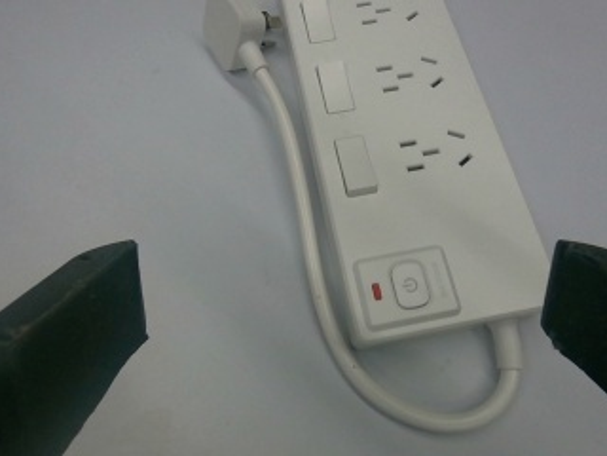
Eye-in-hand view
[request] Is it more than 9 cm from the camera to the white plug located at (232, 29)? (Y/N)
[reply] Y
[request] Which sits closer to the camera, the power button located at (410, 282) or the spot at pixel (300, 141), in this frame?
[reply] the power button located at (410, 282)
[request] What depth would a depth sensor at the camera report for the spot at pixel (461, 242)?
[reply] approx. 17.2 cm
[request] How far is the spot at pixel (461, 242) away from the spot at pixel (522, 56)?
[reply] approx. 13.5 cm
[request] Tell me the distance between the spot at pixel (300, 141) and the white plug located at (232, 29).
[reply] approx. 6.7 cm
[request] For my depth test, please say which of the spot at pixel (181, 255) and the spot at pixel (522, 56) is the farther object.
[reply] the spot at pixel (522, 56)
